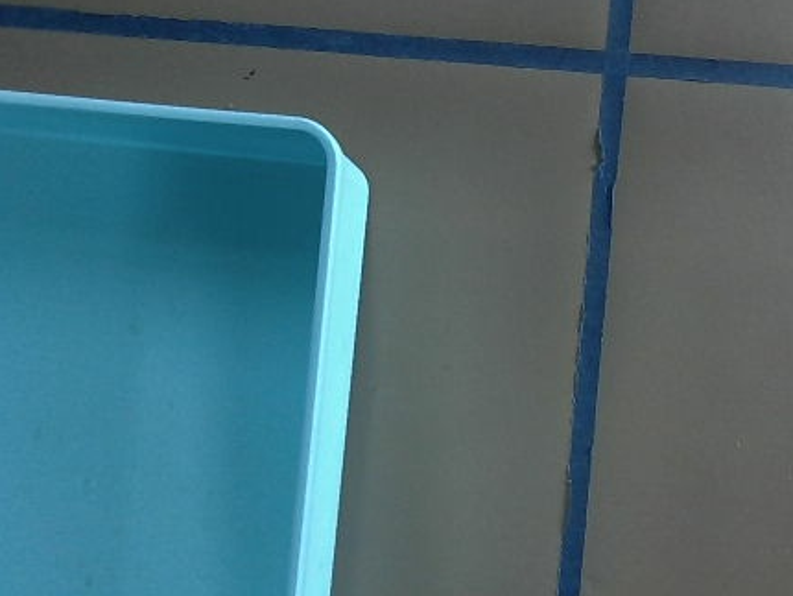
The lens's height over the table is 37.9 cm.
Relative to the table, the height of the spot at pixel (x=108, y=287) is 0.0 cm.
